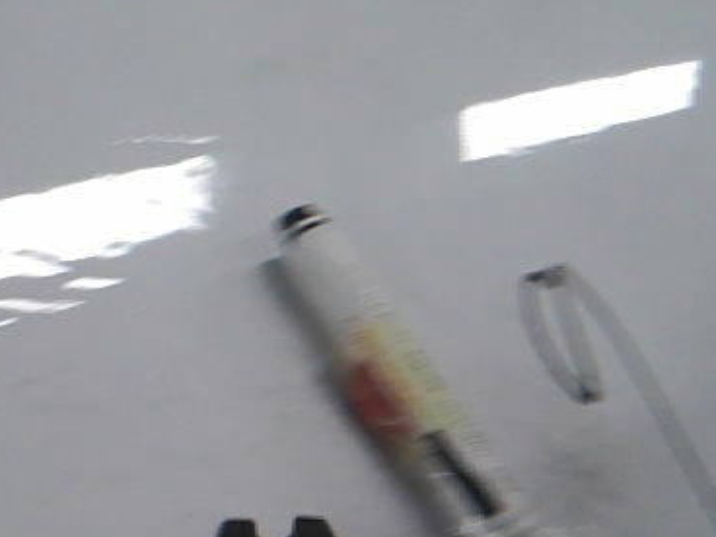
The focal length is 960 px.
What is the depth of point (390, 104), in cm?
36.2
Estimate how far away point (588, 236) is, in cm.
38.0
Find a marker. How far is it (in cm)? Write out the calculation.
Position in the image: (393, 388)
Endpoints: (377, 441), (448, 392)
Size in the image = sqrt((448 - 377)**2 + (441 - 392)**2) = 86 px
Physical size ~ 2.7 cm
Depth = focal length * physical size / size in the image = 960 * 2.7 / 86 = 30.1 cm
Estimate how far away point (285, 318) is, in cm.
30.4
